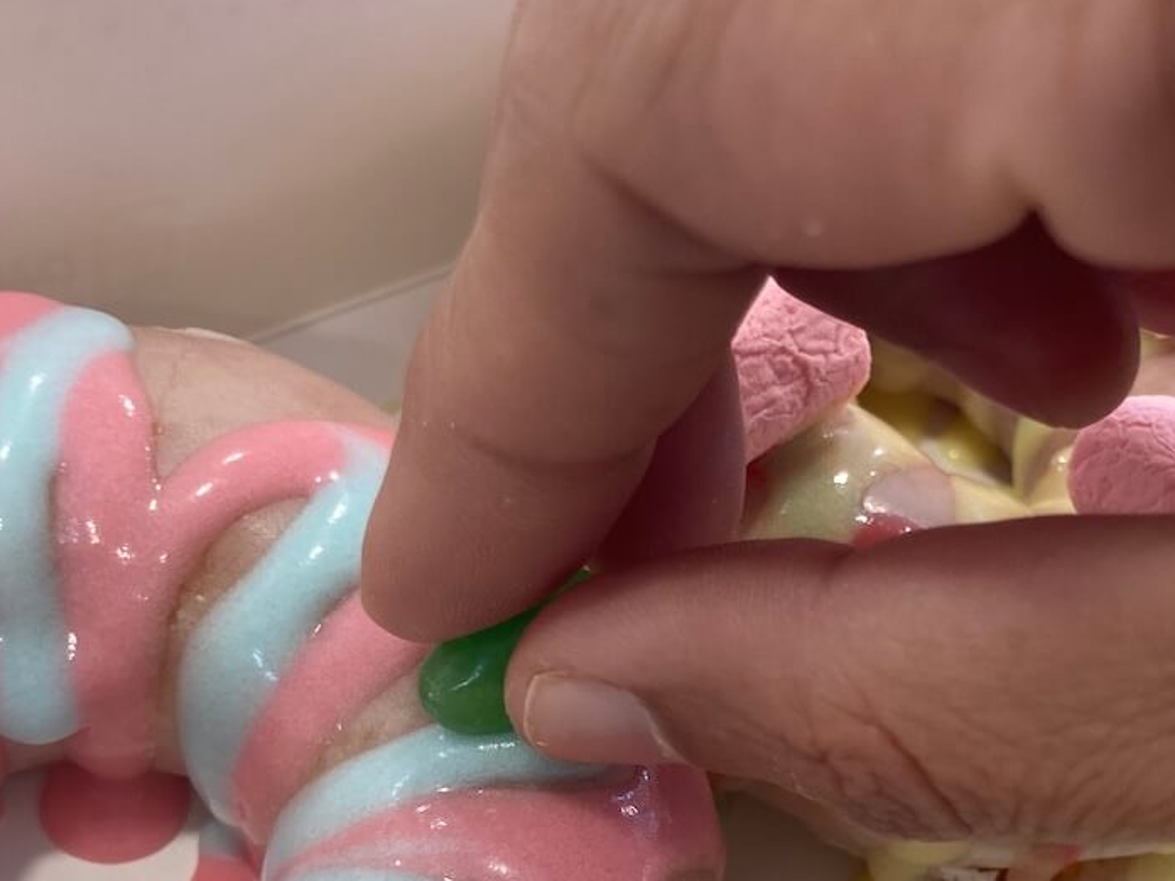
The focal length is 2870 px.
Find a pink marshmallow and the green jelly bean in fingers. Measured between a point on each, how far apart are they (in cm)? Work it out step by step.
Pink marshmallow: at (1165, 461), depth ≈ 23.7 cm
Green jelly bean in fingers: at (478, 674), depth ≈ 22.1 cm
Gap in the image plane ≈ 5.8 cm
Depth gap = 23.7 − 22.1 = 1.6 cm
Total distance = √(gap in the image plane² + depth gap²) = √(5.8² + 1.6²) = 6.0 cm
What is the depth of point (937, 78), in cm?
15.4
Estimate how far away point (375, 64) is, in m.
0.28
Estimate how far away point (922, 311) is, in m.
0.20
